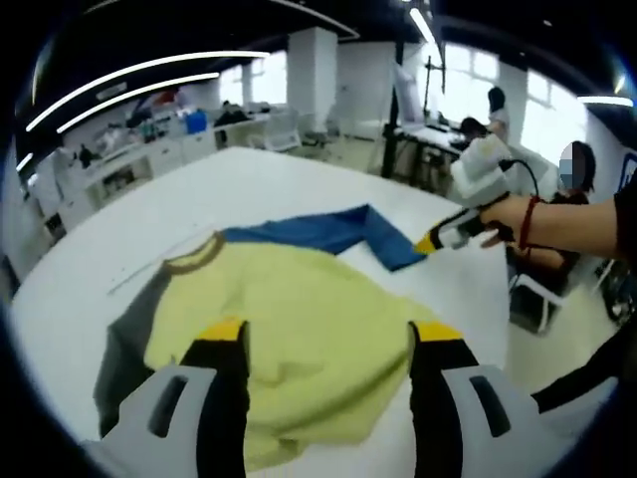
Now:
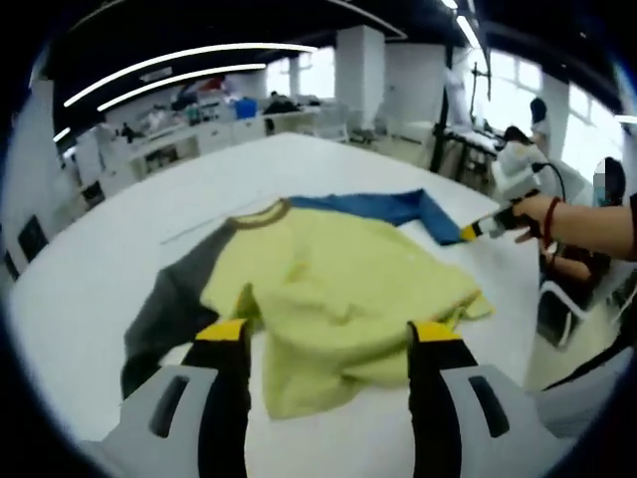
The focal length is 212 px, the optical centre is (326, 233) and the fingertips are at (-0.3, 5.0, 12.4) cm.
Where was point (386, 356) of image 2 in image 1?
[329, 415]
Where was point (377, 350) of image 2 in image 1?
[320, 408]
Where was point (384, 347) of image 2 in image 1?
[327, 404]
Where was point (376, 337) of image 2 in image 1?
[317, 393]
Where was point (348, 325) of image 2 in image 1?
[282, 386]
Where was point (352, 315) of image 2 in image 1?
[286, 374]
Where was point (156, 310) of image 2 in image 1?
[112, 369]
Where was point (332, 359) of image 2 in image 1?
[268, 425]
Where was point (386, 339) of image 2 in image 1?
[329, 395]
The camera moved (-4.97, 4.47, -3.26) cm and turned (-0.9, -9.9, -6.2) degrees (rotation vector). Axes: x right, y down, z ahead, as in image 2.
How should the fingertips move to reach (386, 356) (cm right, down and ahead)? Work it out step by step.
In image 1: (329, 415)
Lens distortion: too large to triangulate
Depth ≈ 17.4 cm
Right of the camera ≈ 5.8 cm
Down from the camera ≈ 11.8 cm
From the fingertips = (right, down, depth) - fingertips = (5.8, 11.8, 17.4) - (-0.3, 5.0, 12.4) = (6.1, 6.8, 5.0) cm
Between the fingers? no
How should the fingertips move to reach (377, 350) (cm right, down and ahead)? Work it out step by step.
In image 1: (320, 408)
Lens distortion: too large to triangulate
Depth ≈ 17.1 cm
Right of the camera ≈ 4.8 cm
Down from the camera ≈ 10.7 cm
From the fingertips = (right, down, depth) - fingertips = (4.8, 10.7, 17.1) - (-0.3, 5.0, 12.4) = (5.1, 5.7, 4.7) cm
Between the fingers? no
